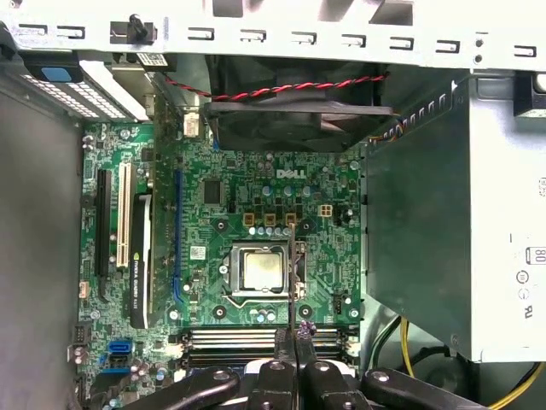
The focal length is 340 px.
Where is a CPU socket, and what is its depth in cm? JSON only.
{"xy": [258, 264], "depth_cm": 29.3}
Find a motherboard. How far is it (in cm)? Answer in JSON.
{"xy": [190, 224], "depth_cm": 29.6}
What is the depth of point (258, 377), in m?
0.108
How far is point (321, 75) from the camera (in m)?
0.158
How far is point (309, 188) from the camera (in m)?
0.298
